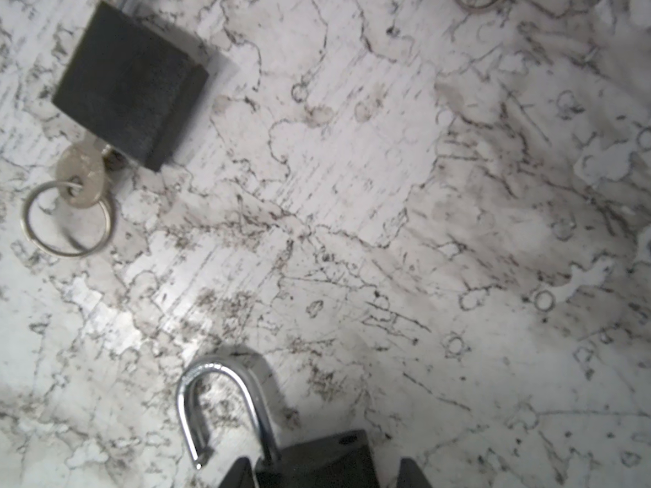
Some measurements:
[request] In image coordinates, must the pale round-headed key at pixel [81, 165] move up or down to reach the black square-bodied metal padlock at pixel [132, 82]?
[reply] up
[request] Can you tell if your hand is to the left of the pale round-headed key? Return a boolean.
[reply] false
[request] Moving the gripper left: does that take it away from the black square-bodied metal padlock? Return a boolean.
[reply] false
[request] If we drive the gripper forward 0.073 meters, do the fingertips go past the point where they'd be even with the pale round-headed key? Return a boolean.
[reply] true
